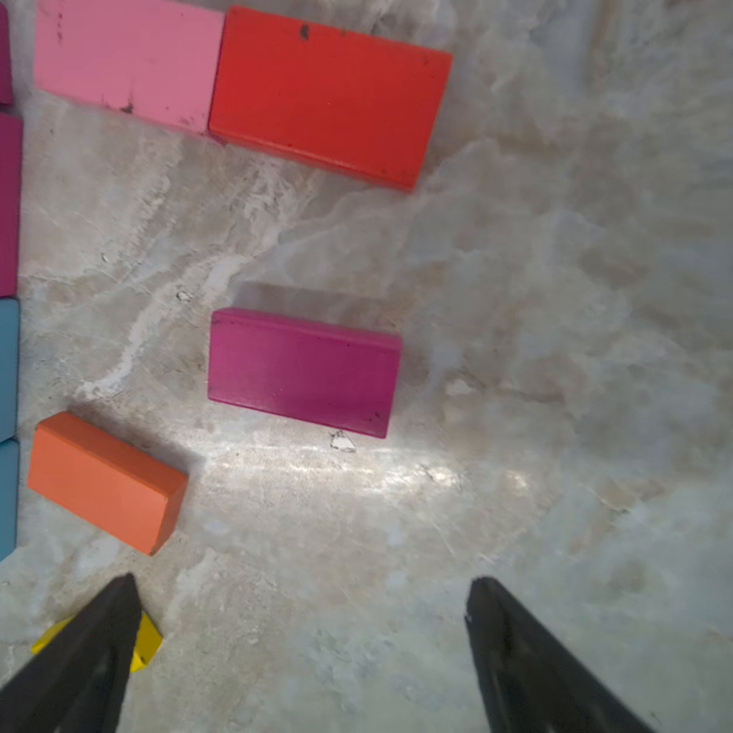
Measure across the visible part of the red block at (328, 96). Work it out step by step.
Real span ≈ 6.2 cm
Edges: (218, 69), (434, 123)
Span in the image = √((434 − 218)² + (123 − 69)²) = 223 px
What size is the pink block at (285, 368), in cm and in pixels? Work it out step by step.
Real span ≈ 6.0 cm
Edges: (210, 355), (395, 387)
Span in the image = √((395 − 210)² + (387 − 355)²) = 188 px
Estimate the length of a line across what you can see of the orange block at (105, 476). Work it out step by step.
Real span ≈ 3.2 cm
Edges: (84, 518), (124, 442)
Span in the image = √((124 − 84)² + (518 − 442)²) = 86 px
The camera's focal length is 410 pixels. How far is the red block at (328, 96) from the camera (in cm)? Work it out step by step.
Depth = focal length × real span / span in the image = 410 × 6.2 / 223 = 11.4 cm
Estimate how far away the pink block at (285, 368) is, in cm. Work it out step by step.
Depth = focal length × real span / span in the image = 410 × 6.0 / 188 = 13.1 cm
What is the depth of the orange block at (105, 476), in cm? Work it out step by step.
Depth = focal length × real span / span in the image = 410 × 3.2 / 86 = 15.3 cm
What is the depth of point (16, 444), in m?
0.184
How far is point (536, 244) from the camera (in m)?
0.121
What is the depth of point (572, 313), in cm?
12.2
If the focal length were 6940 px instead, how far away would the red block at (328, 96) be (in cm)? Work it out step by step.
Depth = focal length × real span / span in the image = 6940 × 6.2 / 223 = 193.0 cm
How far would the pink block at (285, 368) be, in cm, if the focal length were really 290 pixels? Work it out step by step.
Depth = focal length × real span / span in the image = 290 × 6.0 / 188 = 9.3 cm
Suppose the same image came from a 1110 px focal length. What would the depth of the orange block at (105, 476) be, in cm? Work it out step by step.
Depth = focal length × real span / span in the image = 1110 × 3.2 / 86 = 41.3 cm
